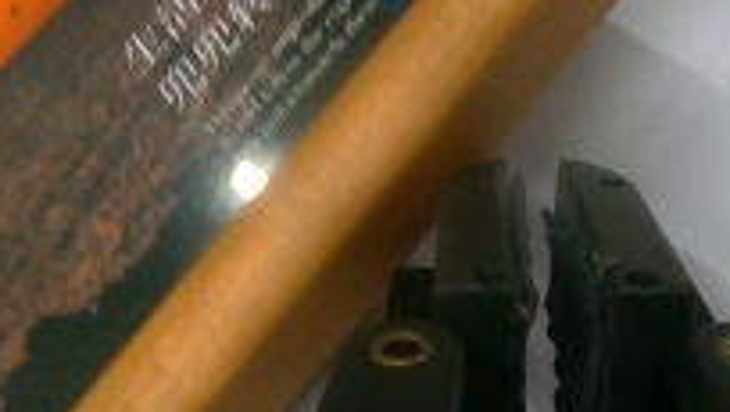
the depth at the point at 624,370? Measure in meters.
0.071 meters.
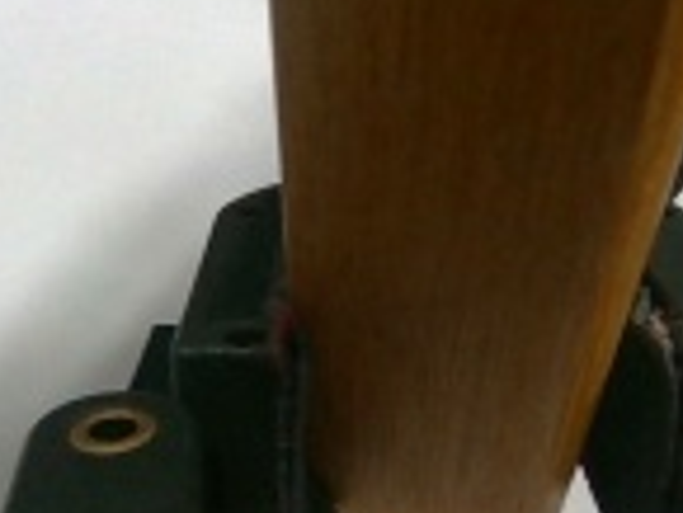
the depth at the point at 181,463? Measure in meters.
0.069 meters.
